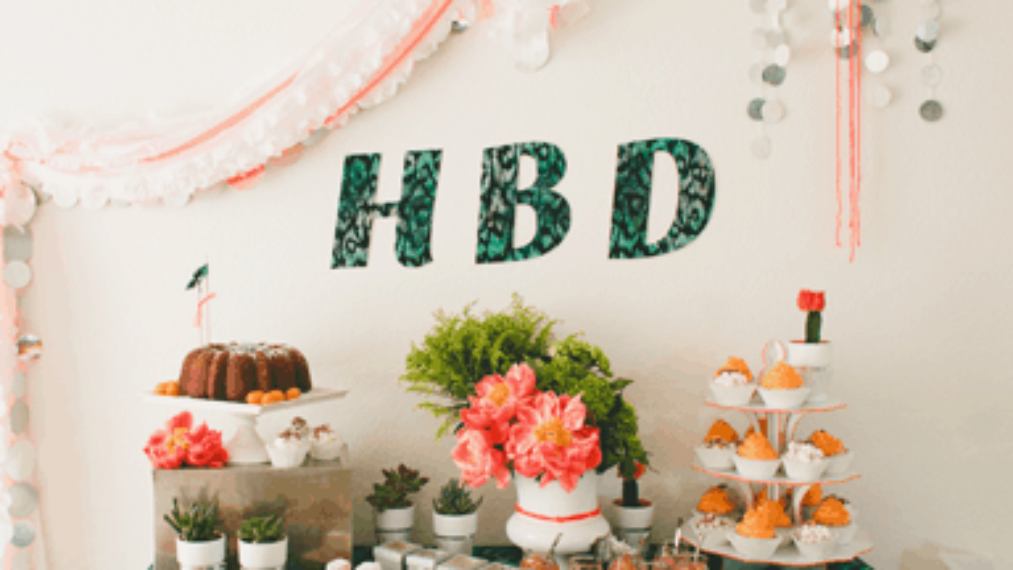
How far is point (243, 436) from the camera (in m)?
1.721
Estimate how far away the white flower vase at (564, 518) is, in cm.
163.2
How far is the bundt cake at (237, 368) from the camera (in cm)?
170.7
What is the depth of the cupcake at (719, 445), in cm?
172.2
